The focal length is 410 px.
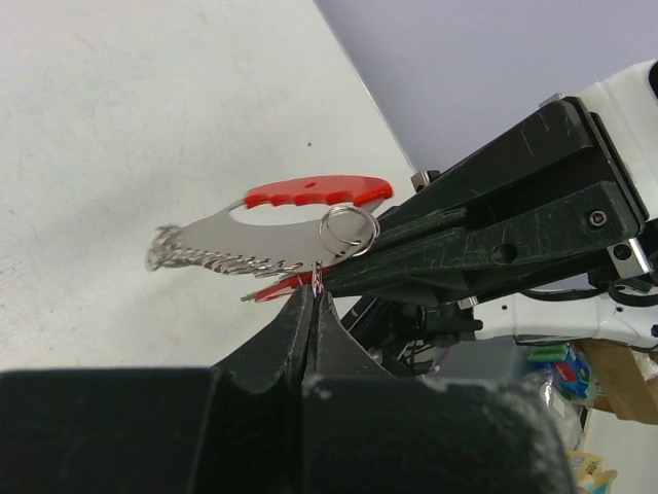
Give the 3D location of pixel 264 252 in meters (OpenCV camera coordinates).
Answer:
(-0.028, 0.000, 0.185)

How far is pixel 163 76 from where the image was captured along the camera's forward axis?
50.0 cm

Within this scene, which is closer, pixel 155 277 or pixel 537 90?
pixel 155 277

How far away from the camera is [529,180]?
16.4 cm

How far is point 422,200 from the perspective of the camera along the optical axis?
181 mm

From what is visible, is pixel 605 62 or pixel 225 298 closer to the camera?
pixel 225 298

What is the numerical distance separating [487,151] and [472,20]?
58.4 cm

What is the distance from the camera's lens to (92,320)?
39.6 cm

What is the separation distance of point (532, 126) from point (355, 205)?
78 millimetres

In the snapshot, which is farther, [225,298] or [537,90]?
[537,90]

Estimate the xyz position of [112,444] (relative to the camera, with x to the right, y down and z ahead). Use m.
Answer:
(-0.016, 0.015, 0.030)

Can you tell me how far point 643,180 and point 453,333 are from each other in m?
0.41

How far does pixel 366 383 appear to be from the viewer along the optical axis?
1.32 inches

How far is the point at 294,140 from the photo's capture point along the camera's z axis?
23.71 inches

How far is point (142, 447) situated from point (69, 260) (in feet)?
1.44

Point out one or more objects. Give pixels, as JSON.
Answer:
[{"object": "grey-silver toothed band", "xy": [242, 245]}, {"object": "small silver ring", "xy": [348, 230]}]

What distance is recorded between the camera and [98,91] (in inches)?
17.63

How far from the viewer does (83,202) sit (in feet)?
1.36
